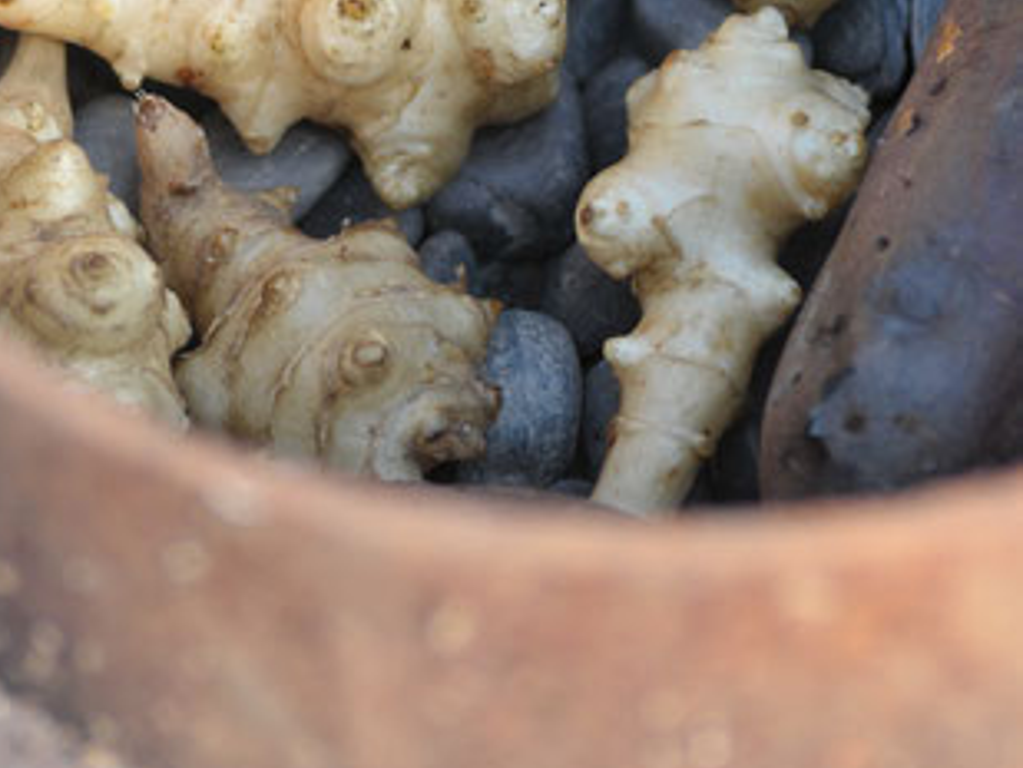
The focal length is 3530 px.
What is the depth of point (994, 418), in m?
0.458
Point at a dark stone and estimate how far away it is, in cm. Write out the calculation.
Pixel: (521, 183)
Endpoints: (471, 243), (577, 91)
Apparent size = sqrt((577 - 471)^2 + (243 - 91)^2) = 185 px
Physical size ≈ 3.0 cm
Depth = focal length * physical size / apparent size = 3530 * 3.0 / 185 = 57.2 cm
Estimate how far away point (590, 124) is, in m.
0.570
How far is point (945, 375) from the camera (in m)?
0.459
